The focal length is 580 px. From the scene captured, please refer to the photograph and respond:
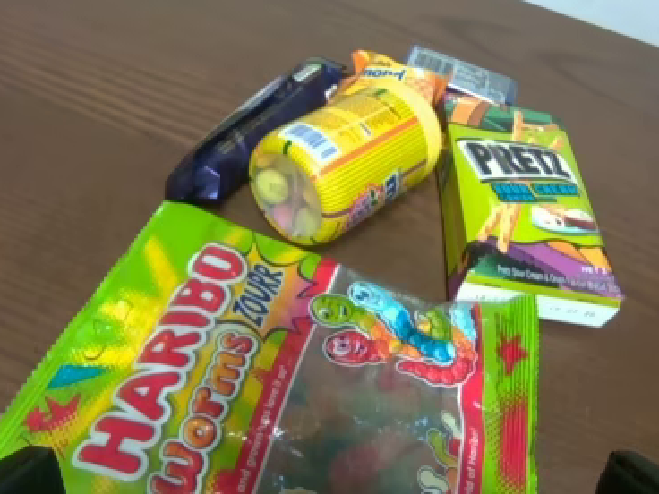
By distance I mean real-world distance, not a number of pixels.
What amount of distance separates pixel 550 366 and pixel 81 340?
0.676ft

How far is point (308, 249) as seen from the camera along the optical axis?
11.33 inches

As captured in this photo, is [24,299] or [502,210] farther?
[502,210]

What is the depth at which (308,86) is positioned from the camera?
1.091 feet

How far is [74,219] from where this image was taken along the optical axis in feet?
0.890

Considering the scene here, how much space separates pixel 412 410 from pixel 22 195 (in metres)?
0.205

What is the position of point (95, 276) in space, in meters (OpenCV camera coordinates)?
(-0.102, 0.013, 0.253)

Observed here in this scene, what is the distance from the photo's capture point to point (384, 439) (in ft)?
0.672

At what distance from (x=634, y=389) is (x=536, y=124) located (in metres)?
0.167

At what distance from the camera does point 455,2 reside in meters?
0.519

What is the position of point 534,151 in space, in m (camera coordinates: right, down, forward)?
(0.116, -0.054, 0.333)

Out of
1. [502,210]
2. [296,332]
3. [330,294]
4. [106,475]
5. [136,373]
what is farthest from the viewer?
[502,210]

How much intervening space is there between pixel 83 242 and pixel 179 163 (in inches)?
2.29

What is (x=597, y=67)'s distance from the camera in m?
0.492

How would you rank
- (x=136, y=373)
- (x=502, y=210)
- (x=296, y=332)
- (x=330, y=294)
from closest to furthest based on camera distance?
(x=136, y=373)
(x=296, y=332)
(x=330, y=294)
(x=502, y=210)

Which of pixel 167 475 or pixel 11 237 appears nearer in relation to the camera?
pixel 167 475

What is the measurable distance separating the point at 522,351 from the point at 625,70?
0.364 m

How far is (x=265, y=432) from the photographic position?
19.9 cm

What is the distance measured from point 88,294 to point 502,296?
0.598 ft

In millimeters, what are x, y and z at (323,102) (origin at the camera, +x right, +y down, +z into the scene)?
(-4, -81, 332)

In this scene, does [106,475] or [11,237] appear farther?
[11,237]

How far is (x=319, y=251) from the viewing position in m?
0.288

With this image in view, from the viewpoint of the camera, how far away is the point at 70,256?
0.842ft
